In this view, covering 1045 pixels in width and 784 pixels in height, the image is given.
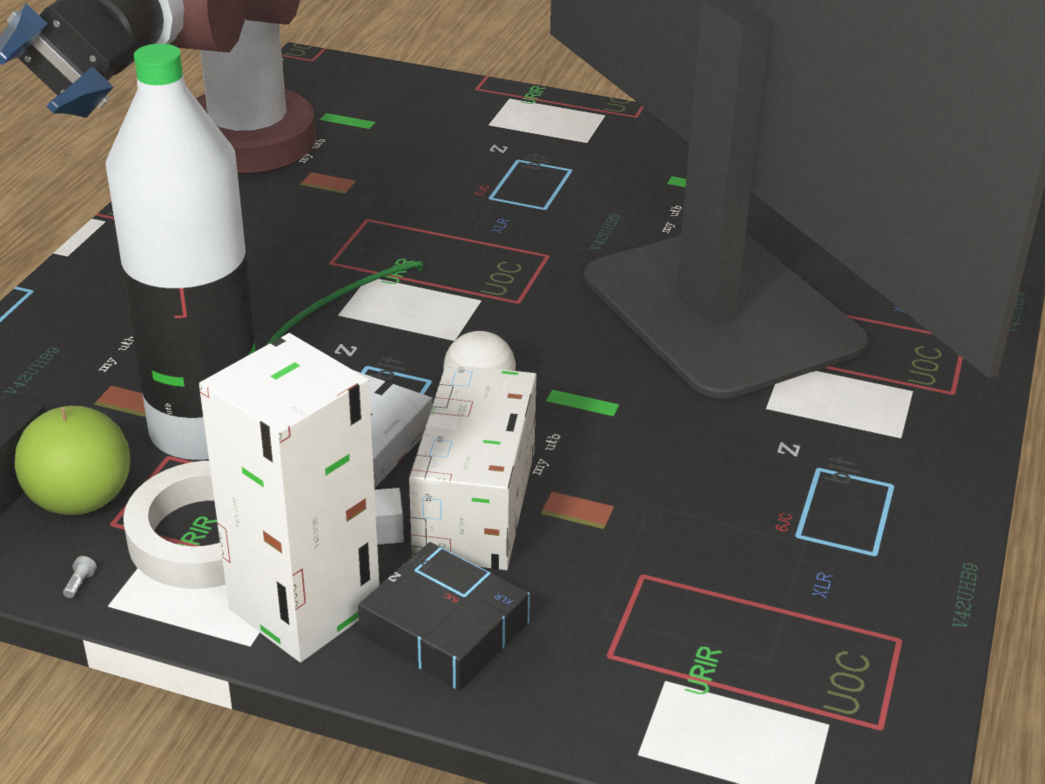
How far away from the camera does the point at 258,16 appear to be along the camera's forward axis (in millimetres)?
1463

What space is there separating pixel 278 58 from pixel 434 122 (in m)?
0.19

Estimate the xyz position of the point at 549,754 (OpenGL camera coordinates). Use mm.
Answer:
(17, -224, -971)

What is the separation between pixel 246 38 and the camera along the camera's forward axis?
4.865ft

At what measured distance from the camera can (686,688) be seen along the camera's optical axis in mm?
1016

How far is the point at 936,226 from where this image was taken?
1073 mm

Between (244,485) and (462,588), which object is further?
(462,588)

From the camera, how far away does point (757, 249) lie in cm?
142.7

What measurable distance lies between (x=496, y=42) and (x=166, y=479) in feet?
8.14

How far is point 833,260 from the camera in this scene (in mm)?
1434

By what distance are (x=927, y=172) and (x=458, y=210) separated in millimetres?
542

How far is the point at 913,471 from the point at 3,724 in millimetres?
1211

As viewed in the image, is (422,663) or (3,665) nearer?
(422,663)

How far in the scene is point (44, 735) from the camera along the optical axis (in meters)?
1.89

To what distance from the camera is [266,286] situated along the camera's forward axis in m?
1.38

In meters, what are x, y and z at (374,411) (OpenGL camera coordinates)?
(-0.112, -0.015, -1.195)

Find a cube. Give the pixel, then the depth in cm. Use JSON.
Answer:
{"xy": [388, 516], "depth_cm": 110.5}

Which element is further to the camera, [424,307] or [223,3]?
[424,307]
